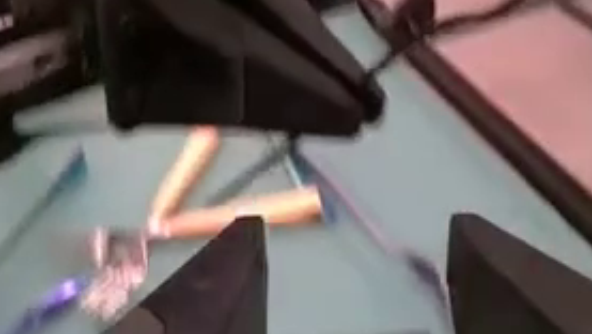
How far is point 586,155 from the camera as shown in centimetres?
184.0

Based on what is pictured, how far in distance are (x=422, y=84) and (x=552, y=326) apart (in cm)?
56.0

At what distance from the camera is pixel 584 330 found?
2.78 inches

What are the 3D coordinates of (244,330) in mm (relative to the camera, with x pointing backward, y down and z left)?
(-82, 19, 6)

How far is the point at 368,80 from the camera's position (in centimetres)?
19.1

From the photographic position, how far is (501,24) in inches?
90.30

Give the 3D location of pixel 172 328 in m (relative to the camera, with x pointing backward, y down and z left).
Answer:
(-0.070, 0.016, 0.012)

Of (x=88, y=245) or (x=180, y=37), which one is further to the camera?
(x=88, y=245)

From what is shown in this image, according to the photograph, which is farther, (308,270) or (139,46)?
(308,270)

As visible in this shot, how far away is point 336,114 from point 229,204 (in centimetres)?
34.2

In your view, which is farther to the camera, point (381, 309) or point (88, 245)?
point (88, 245)

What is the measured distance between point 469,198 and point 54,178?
0.323m

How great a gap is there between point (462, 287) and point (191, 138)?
495 millimetres

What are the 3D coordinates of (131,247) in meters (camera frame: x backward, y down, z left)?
(-0.498, 0.057, 0.118)

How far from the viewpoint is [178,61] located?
0.199 metres

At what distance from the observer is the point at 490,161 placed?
544mm

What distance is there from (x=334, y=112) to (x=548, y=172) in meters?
0.375

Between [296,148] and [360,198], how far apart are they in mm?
73

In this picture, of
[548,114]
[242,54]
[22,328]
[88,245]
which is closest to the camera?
[242,54]

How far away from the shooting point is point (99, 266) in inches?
19.13

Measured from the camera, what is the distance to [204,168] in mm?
555

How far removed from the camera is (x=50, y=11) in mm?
202

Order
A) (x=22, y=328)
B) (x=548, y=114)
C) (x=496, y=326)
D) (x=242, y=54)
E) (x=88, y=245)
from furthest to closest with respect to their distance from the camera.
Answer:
(x=548, y=114) > (x=88, y=245) > (x=22, y=328) > (x=242, y=54) > (x=496, y=326)
